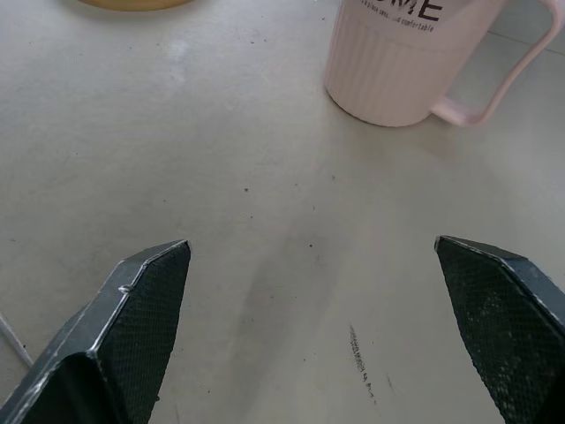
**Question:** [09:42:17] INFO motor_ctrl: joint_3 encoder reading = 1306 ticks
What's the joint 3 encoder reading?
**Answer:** The joint 3 encoder reads 1306 ticks.

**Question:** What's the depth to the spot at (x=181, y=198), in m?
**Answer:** 0.159

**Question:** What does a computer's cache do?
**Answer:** It keeps recently or often used data close at hand so it can be reached faster.

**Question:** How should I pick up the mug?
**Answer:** Grip it by the handle or around its body, and keep it level in case there's something inside.

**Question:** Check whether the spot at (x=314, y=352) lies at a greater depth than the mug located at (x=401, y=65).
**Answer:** No.

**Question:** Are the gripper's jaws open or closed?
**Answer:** They're open, with a wide gap between them.

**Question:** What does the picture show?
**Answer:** Two dark, textured gripper fingers reach over a scuffed grey surface, with part of a pale pink mug at the upper right and the edge of a round tan object at the upper left.

